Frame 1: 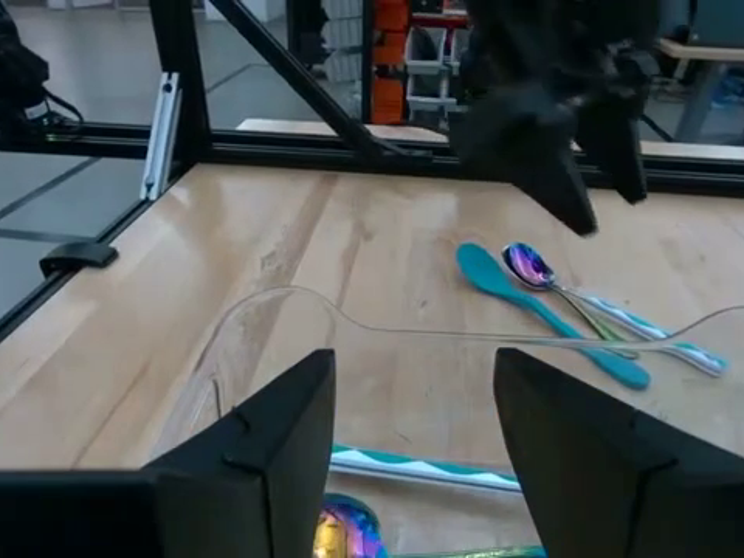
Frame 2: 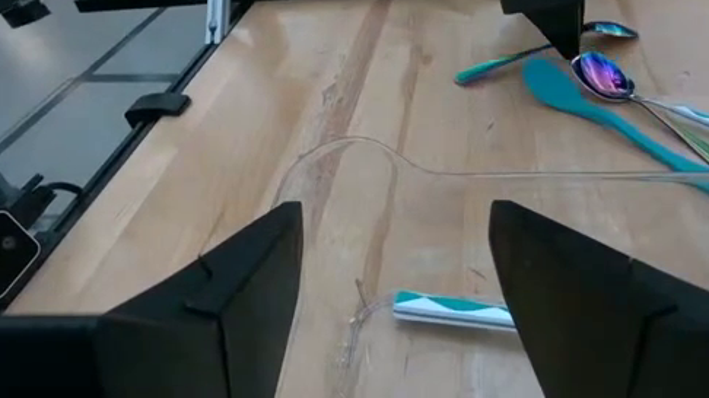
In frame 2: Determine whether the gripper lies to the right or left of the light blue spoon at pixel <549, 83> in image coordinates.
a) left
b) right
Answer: a)
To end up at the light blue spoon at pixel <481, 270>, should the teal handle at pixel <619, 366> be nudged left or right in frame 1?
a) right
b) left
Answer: b)
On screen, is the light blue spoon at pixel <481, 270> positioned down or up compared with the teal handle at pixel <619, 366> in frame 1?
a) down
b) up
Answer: b)
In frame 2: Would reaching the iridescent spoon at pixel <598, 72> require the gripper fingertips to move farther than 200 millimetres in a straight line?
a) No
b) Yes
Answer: b)
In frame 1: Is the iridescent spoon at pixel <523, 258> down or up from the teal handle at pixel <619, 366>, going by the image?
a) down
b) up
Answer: b)
